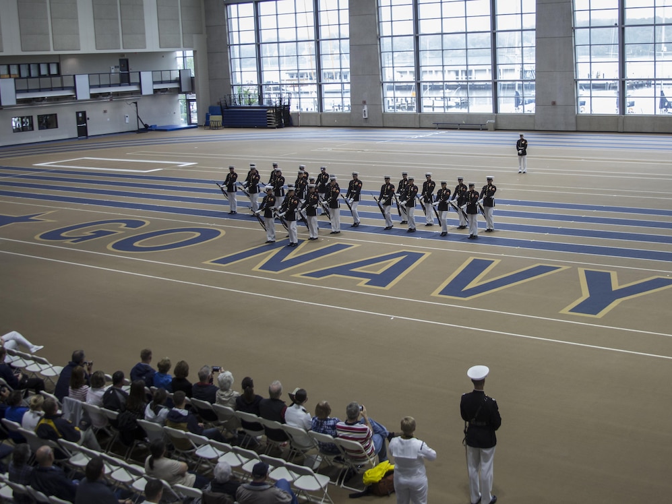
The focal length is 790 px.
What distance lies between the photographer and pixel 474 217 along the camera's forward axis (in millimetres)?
19057

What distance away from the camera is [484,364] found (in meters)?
11.4

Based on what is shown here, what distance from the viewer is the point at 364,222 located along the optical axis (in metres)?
22.0

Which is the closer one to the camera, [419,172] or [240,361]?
[240,361]

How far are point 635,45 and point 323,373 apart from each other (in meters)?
32.5

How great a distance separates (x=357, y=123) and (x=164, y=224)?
2730cm

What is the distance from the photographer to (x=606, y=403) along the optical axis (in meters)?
9.96

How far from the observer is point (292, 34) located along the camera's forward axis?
49.6m

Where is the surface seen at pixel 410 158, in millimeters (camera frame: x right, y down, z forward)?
(3043, -3832, 32509)

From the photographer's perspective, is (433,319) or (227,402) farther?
(433,319)

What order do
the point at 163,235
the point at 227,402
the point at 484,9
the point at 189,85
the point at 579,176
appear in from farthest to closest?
the point at 189,85
the point at 484,9
the point at 579,176
the point at 163,235
the point at 227,402

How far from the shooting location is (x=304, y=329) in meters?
13.3

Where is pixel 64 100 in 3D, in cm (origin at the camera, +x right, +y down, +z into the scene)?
(-1580, -880, 4602)

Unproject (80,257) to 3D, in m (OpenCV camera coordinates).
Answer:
(-6.11, 0.12, 18.90)

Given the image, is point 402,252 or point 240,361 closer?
point 240,361

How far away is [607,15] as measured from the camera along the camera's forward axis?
38.2 meters

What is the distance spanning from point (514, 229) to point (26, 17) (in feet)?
110

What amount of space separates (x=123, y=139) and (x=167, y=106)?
25.3 ft

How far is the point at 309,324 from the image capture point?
1356 cm

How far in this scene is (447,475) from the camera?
27.6 ft

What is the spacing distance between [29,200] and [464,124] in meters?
24.9

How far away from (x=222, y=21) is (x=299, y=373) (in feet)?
147

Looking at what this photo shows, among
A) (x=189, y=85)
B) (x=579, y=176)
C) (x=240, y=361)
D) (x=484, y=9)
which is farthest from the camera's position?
(x=189, y=85)
